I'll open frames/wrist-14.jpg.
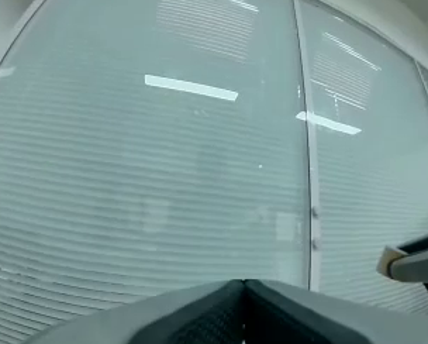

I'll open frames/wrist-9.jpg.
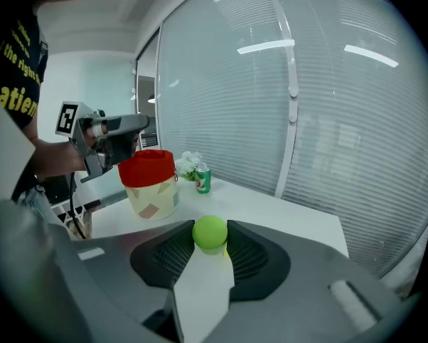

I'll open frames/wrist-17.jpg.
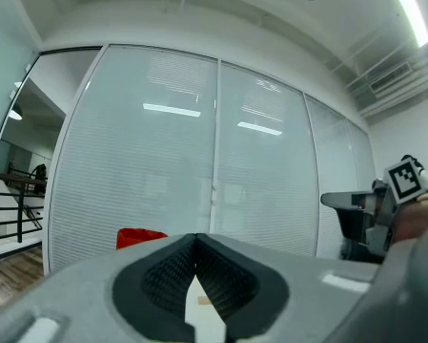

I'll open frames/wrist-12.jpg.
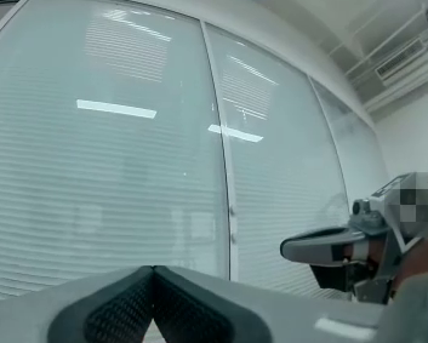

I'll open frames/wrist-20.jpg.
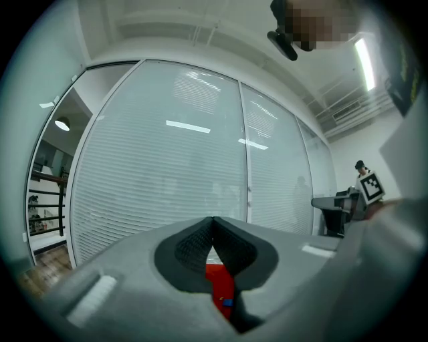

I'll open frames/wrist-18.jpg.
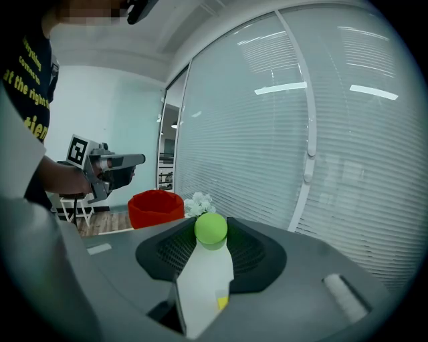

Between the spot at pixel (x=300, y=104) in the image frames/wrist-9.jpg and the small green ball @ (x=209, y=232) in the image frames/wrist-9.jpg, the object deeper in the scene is the spot at pixel (x=300, y=104) in the image frames/wrist-9.jpg.
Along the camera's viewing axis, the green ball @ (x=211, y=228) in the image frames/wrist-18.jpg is 3.8 inches out.
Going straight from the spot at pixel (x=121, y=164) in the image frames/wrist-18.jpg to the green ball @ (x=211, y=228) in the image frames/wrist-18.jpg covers 9.2 inches.
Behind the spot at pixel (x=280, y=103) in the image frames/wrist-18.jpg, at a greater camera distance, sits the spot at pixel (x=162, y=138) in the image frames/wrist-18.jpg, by 70.5 inches.
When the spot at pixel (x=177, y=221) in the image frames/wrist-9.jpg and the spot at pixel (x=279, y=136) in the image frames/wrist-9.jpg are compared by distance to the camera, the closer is the spot at pixel (x=177, y=221) in the image frames/wrist-9.jpg.
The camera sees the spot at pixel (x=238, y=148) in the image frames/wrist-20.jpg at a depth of 26.7 inches.
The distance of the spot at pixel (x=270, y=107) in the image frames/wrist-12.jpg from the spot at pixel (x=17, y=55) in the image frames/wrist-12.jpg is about 48.5 inches.
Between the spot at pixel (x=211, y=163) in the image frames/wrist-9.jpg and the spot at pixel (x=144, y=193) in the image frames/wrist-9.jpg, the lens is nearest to the spot at pixel (x=144, y=193) in the image frames/wrist-9.jpg.
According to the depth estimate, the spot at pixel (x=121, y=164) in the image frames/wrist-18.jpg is 7.2 inches from the camera.
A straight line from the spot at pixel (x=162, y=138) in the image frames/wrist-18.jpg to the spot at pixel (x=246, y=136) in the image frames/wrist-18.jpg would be 86.2 inches long.
